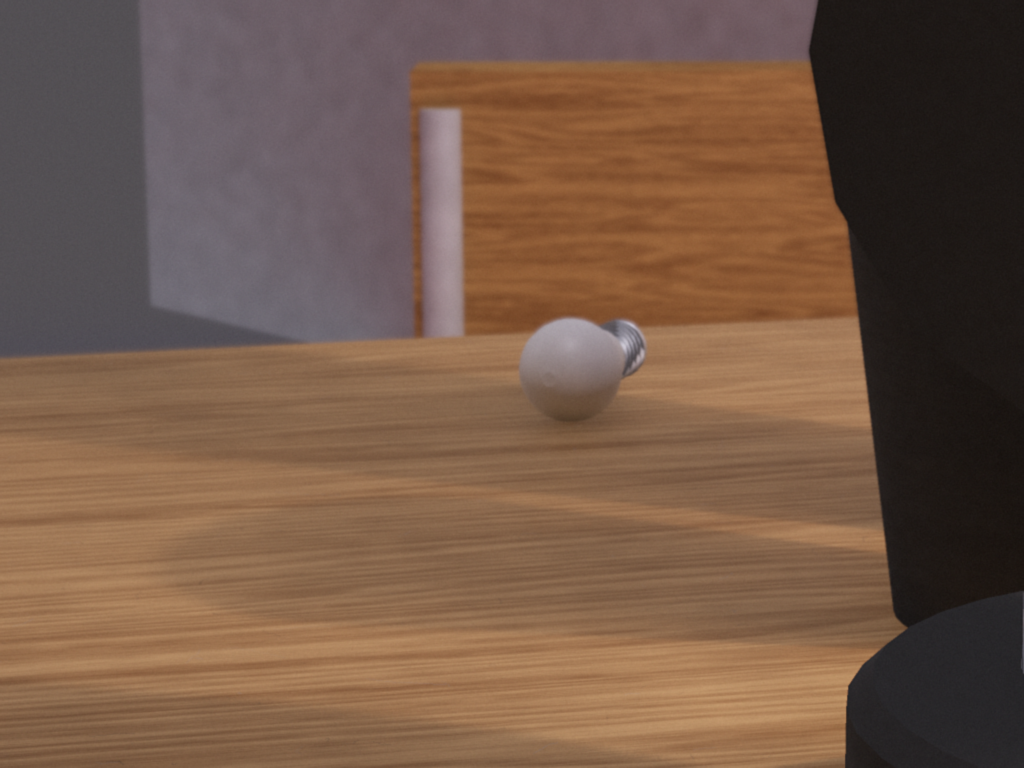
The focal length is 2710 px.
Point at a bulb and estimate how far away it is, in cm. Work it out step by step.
Position in the image: (579, 366)
Edges: (583, 320), (583, 419)
Apparent size = 419 - 320 = 99 px
Physical size ≈ 2.7 cm
Depth = focal length · physical size / apparent size = 2710 · 2.7 / 99 = 73.9 cm
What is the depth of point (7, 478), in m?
0.695
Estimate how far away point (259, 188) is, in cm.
536.8
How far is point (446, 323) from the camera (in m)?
1.834
